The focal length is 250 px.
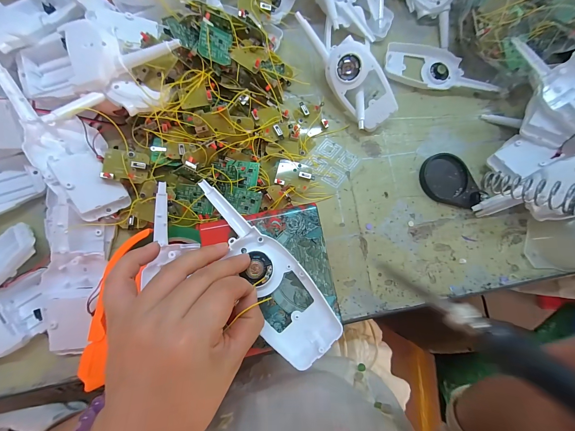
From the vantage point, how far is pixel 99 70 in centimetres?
23.6

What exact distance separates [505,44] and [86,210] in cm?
54.8

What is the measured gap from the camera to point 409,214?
1.099 feet

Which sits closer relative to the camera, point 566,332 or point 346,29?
point 346,29

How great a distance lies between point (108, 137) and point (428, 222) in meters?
0.425

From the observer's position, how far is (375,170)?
0.338m

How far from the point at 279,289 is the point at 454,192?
287mm

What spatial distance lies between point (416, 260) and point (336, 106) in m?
0.234

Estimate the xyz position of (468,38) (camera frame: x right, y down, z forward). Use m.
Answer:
(0.248, -0.243, 0.339)

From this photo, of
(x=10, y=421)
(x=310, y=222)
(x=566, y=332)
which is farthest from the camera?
(x=566, y=332)

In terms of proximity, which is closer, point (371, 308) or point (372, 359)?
point (371, 308)

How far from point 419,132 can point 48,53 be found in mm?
452

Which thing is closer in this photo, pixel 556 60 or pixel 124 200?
pixel 124 200

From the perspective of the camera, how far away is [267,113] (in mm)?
297

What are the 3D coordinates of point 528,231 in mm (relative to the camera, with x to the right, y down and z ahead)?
(337, 22, 347)

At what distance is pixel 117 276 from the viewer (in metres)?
0.154

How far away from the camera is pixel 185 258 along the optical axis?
16.9 cm

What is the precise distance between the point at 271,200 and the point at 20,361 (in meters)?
0.321

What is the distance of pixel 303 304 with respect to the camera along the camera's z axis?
214mm

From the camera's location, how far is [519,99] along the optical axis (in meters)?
0.378

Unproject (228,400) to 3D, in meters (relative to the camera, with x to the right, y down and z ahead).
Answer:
(-0.062, 0.193, 0.257)

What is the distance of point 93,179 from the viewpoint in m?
0.255

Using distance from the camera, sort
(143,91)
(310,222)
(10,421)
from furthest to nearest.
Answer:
1. (10,421)
2. (143,91)
3. (310,222)
